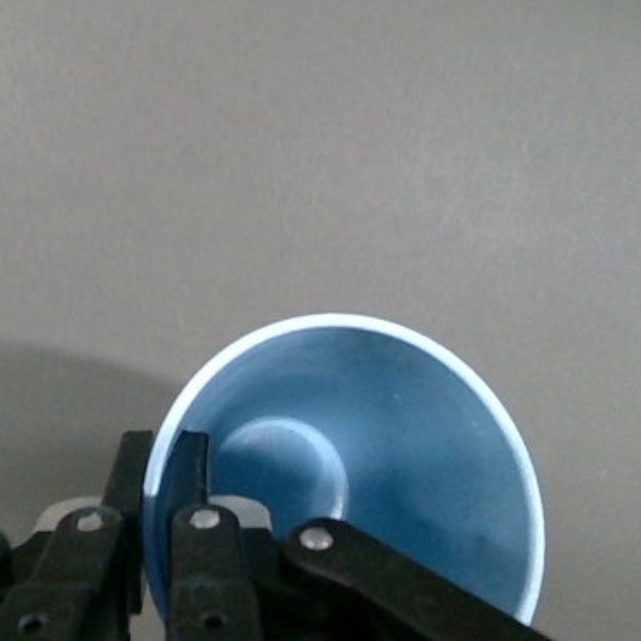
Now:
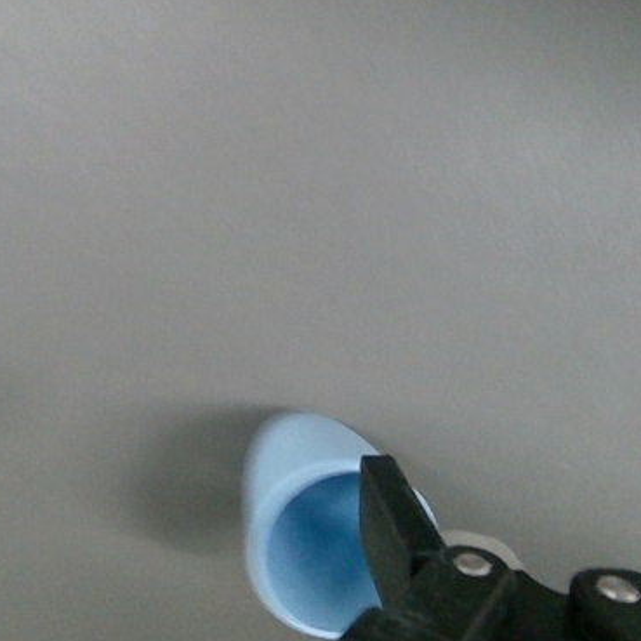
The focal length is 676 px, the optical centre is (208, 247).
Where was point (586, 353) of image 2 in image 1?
[602, 320]
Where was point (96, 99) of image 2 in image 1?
out of view
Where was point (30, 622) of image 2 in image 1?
out of view
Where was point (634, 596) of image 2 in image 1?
on the gripper
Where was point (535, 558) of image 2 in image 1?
[573, 609]
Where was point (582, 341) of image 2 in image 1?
[597, 304]
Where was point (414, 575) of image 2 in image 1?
on the gripper
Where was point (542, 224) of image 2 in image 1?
[534, 153]
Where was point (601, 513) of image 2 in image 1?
out of view
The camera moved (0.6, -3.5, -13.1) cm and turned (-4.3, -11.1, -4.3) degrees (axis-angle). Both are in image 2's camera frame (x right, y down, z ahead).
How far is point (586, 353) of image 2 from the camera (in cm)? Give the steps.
Match in image 1: (602, 320)
Lens distortion: small
Without the rotation = (602, 320) rotated by (4.3, 11.1, 4.3) degrees = (792, 315)
Disparity in x = 792 - 586 = 206 px
Pixels from centre = 792 - 208 = 584 px
Depth = (focal length * move right - pixels from centre * move ahead) / disparity = (676 * 0.6 - 584 * (-13.1)) / 206 = (405.6 - (-7650.4)) / 206 = 8056 / 206 = 39.1 cm
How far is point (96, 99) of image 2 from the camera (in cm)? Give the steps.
Match in image 1: out of view, so can't triangulate
Depth: about 37.8 cm
